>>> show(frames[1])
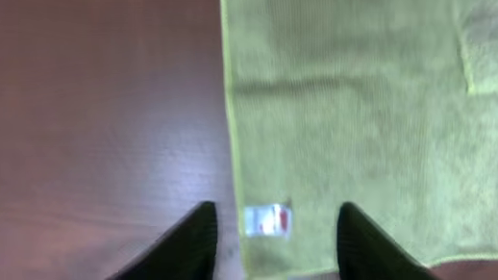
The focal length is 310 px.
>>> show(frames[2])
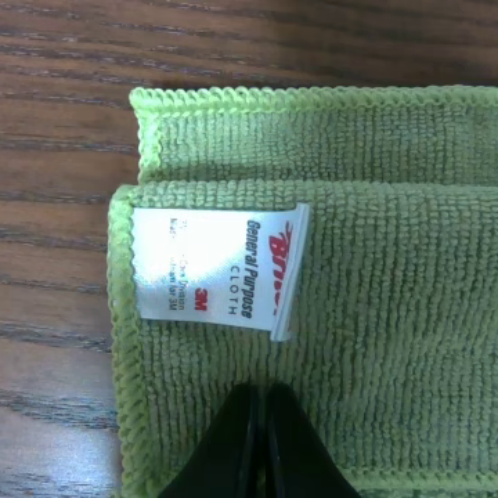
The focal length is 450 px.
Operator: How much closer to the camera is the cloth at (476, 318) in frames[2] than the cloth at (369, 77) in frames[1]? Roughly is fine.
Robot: 125 mm
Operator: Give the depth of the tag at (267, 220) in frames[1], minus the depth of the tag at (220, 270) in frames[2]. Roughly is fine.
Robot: 146 mm
